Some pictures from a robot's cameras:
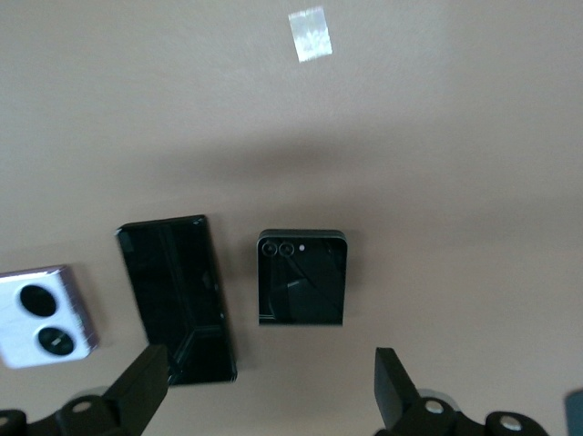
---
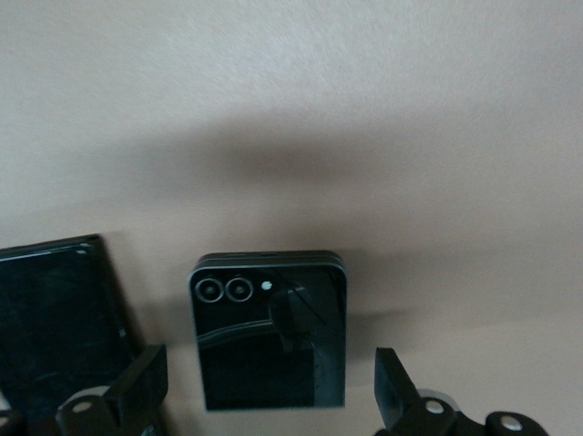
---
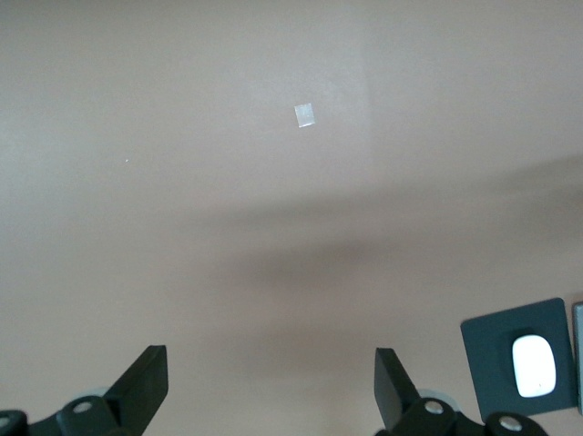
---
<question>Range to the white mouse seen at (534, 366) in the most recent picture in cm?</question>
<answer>The depth is 55.7 centimetres.</answer>
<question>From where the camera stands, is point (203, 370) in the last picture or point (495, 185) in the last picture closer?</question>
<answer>It looks like point (495, 185) in the last picture is nearer.</answer>
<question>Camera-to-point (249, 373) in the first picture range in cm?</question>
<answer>I'd estimate 33.1 centimetres.</answer>
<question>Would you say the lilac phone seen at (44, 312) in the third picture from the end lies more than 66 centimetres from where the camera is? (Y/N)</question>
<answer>N</answer>
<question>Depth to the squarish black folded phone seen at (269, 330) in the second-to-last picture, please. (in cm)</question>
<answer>It's 16.3 centimetres away.</answer>
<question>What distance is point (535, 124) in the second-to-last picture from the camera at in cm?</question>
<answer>Maybe 15.1 centimetres.</answer>
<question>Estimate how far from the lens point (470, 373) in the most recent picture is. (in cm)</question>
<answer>Estimated at 58.6 centimetres.</answer>
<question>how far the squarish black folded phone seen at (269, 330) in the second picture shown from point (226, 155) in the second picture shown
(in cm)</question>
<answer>Around 8.2 centimetres, point to point.</answer>
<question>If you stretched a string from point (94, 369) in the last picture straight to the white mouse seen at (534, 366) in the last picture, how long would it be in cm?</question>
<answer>Around 74.3 centimetres, point to point.</answer>
